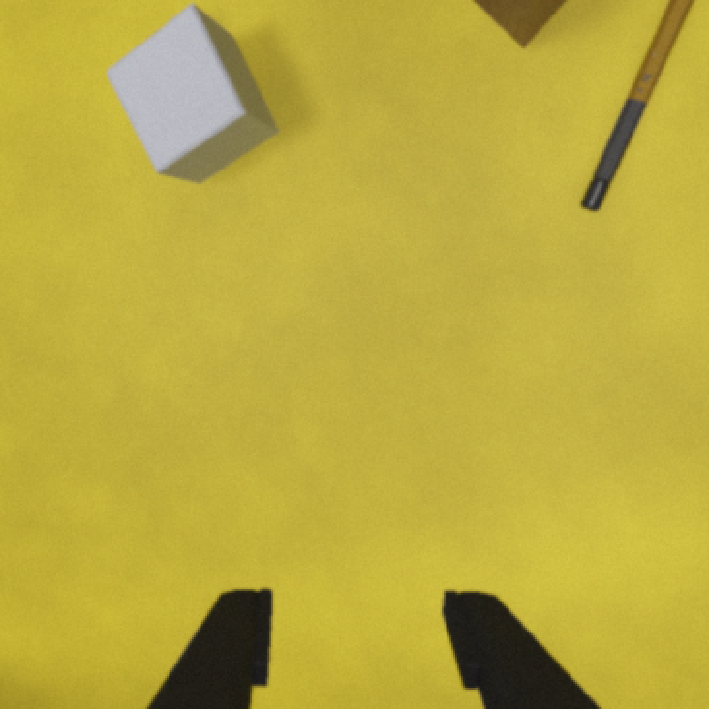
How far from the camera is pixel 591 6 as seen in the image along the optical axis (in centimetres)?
24.1

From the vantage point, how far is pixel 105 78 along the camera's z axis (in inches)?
10.98

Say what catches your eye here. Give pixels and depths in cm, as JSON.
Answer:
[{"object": "pencil", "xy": [661, 45], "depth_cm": 23.3}, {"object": "block", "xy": [192, 97], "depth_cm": 23.2}]

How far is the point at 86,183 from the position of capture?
0.943 ft

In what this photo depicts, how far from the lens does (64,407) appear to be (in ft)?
1.006

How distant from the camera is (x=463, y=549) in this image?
27.6 centimetres

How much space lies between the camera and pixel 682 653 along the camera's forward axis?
0.865 feet

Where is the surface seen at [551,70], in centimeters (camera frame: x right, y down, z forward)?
(6.7, -9.7, 24.6)

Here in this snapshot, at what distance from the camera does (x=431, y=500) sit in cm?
27.6

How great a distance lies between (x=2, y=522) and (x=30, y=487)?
3.0 centimetres

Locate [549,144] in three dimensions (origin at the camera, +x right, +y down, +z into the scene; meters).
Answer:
(0.068, -0.073, 0.249)

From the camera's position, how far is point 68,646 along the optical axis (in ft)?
1.078
